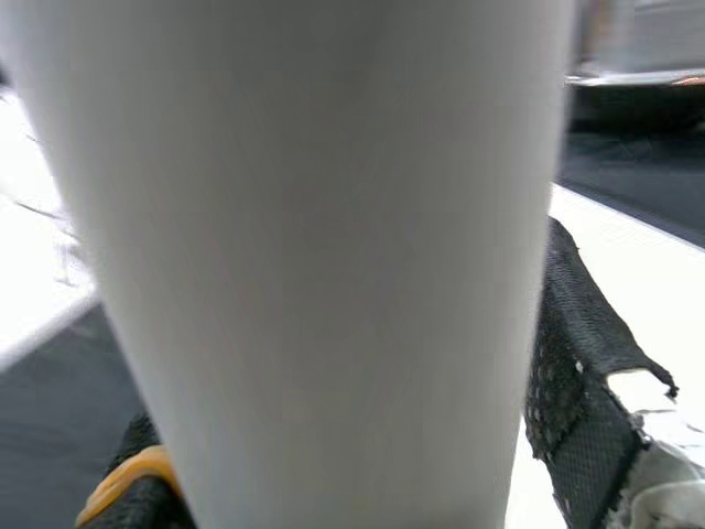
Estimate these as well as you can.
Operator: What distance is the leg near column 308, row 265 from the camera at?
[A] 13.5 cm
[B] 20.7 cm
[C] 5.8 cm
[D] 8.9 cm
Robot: [C]
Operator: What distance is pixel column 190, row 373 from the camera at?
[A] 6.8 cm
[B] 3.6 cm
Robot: [A]
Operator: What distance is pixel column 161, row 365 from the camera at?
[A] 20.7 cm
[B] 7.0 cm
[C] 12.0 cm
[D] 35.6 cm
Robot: [B]
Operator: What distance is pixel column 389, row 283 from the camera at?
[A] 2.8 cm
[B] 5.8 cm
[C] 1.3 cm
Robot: [B]
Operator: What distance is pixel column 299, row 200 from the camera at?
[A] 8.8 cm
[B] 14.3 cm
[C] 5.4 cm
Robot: [C]
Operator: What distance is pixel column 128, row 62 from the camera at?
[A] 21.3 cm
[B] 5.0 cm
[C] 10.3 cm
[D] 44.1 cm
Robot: [B]
